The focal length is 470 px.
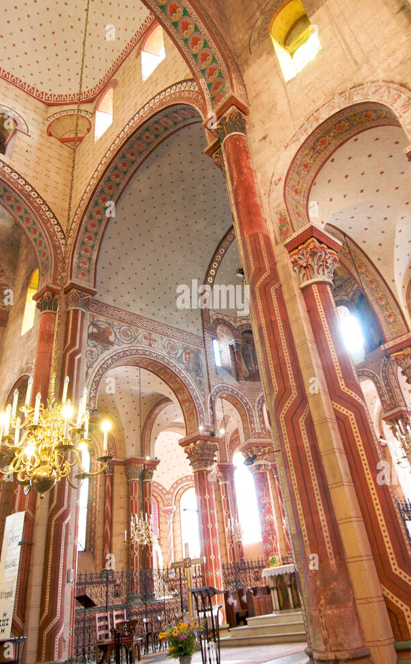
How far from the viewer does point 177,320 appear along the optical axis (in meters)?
14.9

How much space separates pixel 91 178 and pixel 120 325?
401 centimetres

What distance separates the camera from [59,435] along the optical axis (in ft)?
21.3

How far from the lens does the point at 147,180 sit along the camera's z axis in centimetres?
1248

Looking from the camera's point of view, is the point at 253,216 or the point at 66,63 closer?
the point at 253,216

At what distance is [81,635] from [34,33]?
52.5 feet

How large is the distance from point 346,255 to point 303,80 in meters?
4.69

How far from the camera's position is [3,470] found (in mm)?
6411

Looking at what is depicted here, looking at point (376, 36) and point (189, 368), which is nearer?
point (376, 36)

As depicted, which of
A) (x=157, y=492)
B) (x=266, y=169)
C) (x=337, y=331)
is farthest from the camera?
(x=157, y=492)

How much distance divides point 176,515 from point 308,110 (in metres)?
20.4

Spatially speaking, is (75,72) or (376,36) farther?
(75,72)

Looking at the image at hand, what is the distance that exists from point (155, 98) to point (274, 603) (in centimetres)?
1153

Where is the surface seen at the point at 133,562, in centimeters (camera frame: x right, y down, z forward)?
(-222, 717, 1484)

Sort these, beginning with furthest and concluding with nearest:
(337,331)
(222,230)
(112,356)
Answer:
(222,230) > (112,356) > (337,331)

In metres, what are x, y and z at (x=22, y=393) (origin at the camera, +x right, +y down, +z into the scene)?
(-5.00, 1.68, 13.05)

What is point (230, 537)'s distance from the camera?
14827 mm

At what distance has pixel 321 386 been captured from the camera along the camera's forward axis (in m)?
5.54

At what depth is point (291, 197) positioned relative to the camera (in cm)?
695

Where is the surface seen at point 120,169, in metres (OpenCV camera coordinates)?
(-2.17, -4.15, 12.15)

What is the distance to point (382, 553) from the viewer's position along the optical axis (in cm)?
487

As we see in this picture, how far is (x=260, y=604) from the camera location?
11544 millimetres

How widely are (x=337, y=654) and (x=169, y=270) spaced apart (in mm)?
11345
